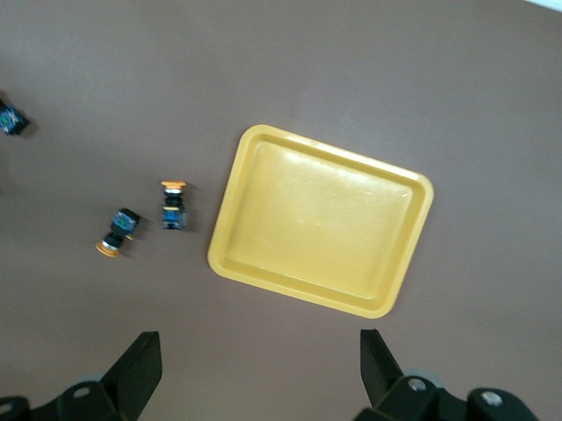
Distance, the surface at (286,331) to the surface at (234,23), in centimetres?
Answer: 53.8 centimetres
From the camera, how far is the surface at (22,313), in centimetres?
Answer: 61.2 centimetres
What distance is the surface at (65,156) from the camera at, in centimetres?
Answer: 57.4 centimetres
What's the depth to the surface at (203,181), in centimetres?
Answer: 58.3 centimetres
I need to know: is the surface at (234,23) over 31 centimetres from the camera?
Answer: Yes
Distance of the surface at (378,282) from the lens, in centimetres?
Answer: 61.0 centimetres
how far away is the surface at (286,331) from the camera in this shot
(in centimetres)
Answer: 62.1 centimetres
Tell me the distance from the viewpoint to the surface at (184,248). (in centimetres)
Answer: 59.9 centimetres
